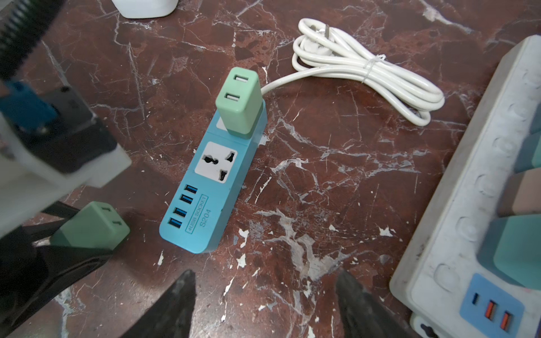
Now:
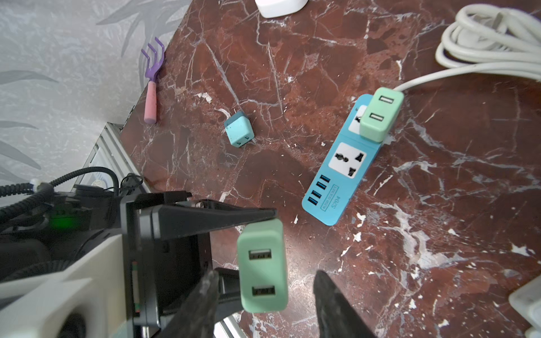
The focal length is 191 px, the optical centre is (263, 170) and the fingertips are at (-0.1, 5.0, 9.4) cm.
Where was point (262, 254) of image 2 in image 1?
out of view
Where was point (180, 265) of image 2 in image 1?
out of view
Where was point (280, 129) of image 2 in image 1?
[141, 138]
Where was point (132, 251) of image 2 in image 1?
out of view
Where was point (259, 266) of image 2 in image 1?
out of view
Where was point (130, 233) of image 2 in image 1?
out of view
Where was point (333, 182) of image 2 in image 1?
[201, 192]
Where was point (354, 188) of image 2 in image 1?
[227, 196]
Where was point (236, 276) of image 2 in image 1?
out of view
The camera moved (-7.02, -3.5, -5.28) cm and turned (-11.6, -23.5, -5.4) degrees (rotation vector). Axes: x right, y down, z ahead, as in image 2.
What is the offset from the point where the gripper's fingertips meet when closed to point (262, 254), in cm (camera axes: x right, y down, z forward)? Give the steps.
Same point in image 1: out of view, so can't triangulate
Estimated depth ≈ 10.5 cm
Right of the camera ≈ 0.0 cm
Down from the camera ≈ 4.4 cm
Offset = (right, down, depth) - fingertips = (0.0, 4.4, 10.5) - (-0.1, 5.0, 9.4) = (0.1, -0.6, 1.1) cm
If I closed now, would that point be between the fingertips? maybe
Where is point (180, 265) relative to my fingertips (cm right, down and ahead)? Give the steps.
Same point in image 1: out of view, so can't triangulate
Estimated depth ≈ 14.8 cm
Right of the camera ≈ -6.4 cm
Down from the camera ≈ 6.9 cm
Offset = (right, down, depth) - fingertips = (-6.4, 6.9, 14.8) - (-0.1, 5.0, 9.4) = (-6.3, 1.9, 5.4) cm
If I closed now, would that point be between the fingertips? no
